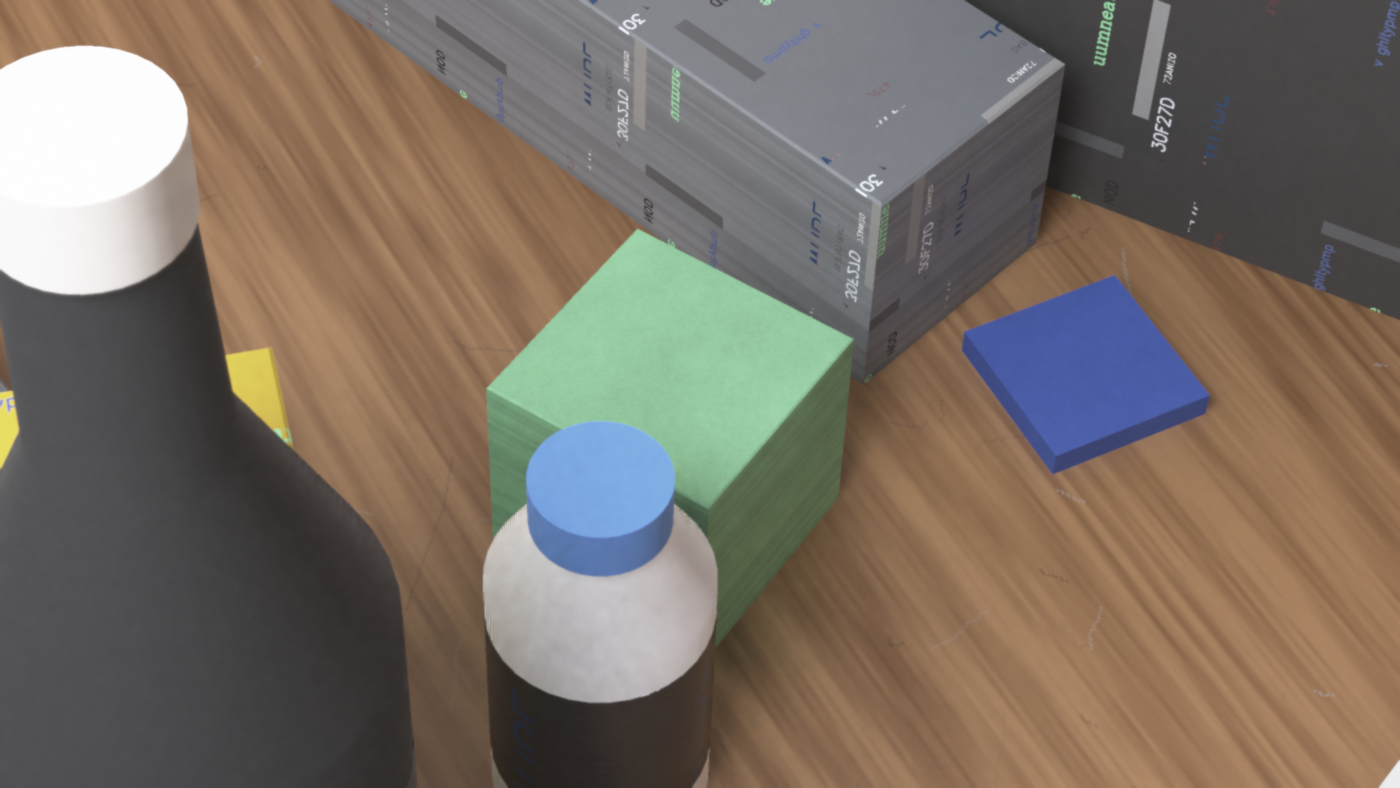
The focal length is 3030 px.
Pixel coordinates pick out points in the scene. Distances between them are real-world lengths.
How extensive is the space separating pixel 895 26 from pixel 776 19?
0.030 metres

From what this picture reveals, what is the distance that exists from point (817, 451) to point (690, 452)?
48mm

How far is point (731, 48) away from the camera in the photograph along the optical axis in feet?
2.471

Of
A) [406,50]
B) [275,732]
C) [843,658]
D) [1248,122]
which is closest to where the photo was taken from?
[275,732]

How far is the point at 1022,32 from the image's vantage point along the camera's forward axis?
2.567ft

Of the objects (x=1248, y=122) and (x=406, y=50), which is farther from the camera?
(x=406, y=50)

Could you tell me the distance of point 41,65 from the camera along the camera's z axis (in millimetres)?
410

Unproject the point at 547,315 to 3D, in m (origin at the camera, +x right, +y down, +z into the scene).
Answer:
(-0.039, -0.020, 0.784)

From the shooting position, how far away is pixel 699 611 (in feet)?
2.066

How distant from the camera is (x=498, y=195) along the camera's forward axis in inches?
31.94

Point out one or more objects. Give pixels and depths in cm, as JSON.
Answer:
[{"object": "block", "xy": [696, 394], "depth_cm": 68.9}]

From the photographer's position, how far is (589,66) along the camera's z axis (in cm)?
77.8

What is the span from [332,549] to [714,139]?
0.988ft

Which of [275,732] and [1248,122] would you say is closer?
[275,732]

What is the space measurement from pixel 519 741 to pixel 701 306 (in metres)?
0.116

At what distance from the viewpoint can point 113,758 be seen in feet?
1.511

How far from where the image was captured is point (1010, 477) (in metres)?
0.754

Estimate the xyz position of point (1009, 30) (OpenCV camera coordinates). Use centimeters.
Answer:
(7.8, -9.1, 76.0)
